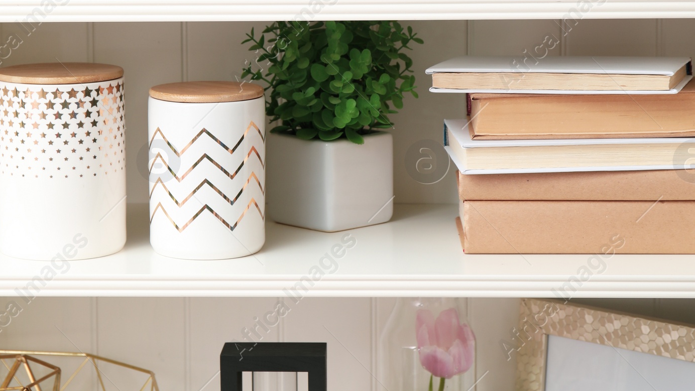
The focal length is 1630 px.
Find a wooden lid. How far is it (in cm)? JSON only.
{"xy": [59, 73], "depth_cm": 138.5}
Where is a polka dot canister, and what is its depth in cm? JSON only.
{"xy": [61, 161], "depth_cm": 136.2}
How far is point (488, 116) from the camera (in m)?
1.371
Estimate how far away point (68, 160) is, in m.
1.363
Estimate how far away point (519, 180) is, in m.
1.373
